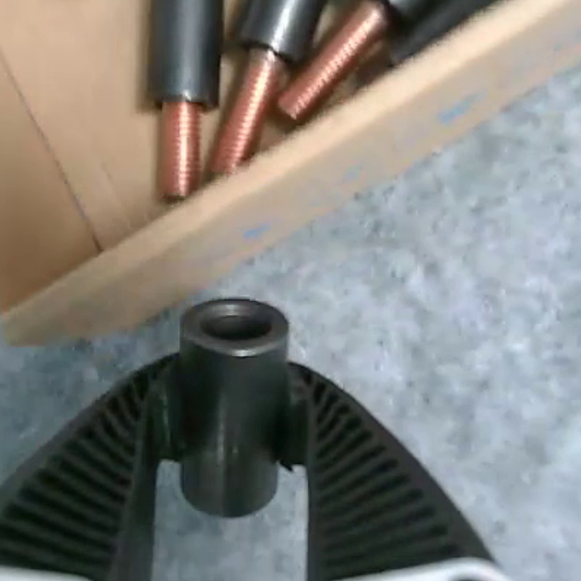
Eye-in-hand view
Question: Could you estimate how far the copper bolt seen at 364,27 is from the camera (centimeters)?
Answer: Looks like 14.3 cm.

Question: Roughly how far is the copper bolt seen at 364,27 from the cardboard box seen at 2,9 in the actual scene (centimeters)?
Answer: Around 10.4 cm.

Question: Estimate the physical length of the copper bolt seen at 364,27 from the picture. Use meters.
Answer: Around 0.031 m, longest side.

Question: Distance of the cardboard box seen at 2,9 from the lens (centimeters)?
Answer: Estimated at 18.3 cm.

